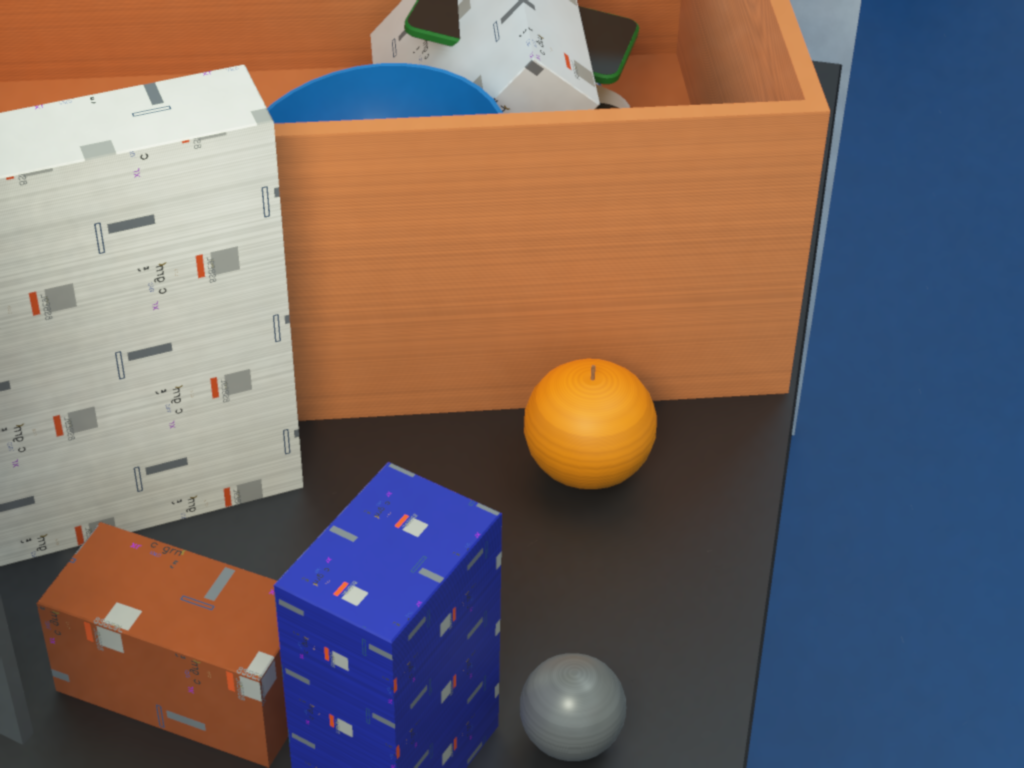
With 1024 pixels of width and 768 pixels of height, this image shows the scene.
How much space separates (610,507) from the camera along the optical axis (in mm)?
1214

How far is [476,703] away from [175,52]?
679 mm

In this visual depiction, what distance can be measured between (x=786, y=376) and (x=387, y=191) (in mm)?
299

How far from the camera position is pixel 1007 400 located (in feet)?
7.366

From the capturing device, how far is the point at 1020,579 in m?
2.049

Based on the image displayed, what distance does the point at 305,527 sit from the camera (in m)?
1.199

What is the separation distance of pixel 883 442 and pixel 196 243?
4.162 ft

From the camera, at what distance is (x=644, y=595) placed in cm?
116.3

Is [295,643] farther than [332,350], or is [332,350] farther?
[332,350]

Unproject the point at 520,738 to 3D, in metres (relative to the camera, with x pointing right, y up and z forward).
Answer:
(0.005, -0.192, 1.087)

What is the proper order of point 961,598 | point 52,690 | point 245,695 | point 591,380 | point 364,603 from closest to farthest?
point 364,603, point 245,695, point 52,690, point 591,380, point 961,598

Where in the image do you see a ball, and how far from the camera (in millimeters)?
[572,707], 1039 millimeters

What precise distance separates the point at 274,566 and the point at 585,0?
569 mm

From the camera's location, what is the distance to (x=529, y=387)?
1.266m

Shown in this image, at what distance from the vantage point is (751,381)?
4.203ft

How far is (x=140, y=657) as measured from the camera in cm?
104.9

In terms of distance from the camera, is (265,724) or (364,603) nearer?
(364,603)

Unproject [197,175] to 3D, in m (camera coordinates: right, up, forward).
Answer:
(-0.163, 0.108, 1.042)
